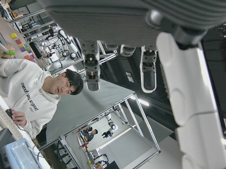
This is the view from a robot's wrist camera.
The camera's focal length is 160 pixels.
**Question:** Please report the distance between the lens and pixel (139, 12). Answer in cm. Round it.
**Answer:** 8 centimeters

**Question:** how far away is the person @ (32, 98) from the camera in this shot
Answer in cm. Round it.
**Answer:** 126 centimeters

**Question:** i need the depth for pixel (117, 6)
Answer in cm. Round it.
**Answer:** 8 centimeters

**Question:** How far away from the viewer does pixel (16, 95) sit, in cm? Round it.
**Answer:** 119 centimeters

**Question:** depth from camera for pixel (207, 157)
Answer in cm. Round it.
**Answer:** 8 centimeters

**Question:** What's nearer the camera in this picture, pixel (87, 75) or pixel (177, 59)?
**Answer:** Pixel (177, 59)

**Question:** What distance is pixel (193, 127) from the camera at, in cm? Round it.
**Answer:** 8 centimeters

